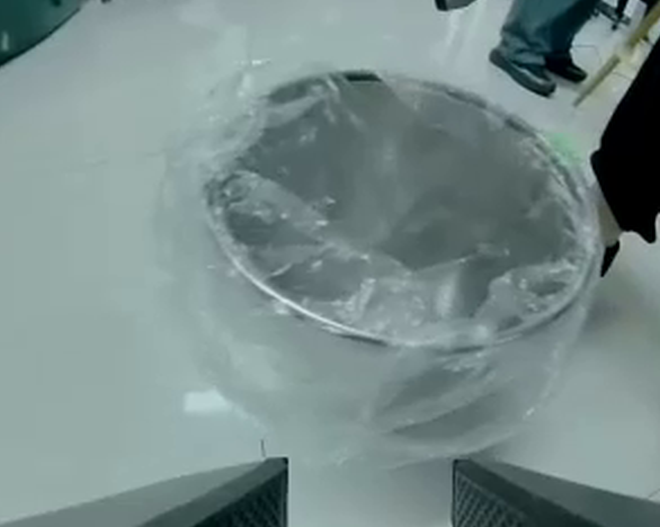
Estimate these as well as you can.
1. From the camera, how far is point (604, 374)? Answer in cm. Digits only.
41.4
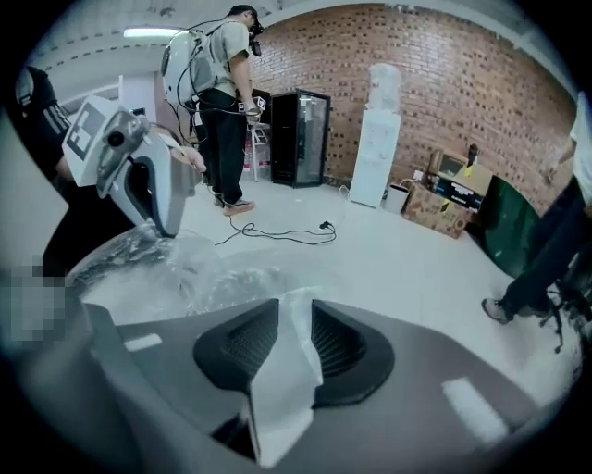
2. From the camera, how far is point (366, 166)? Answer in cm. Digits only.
108.5
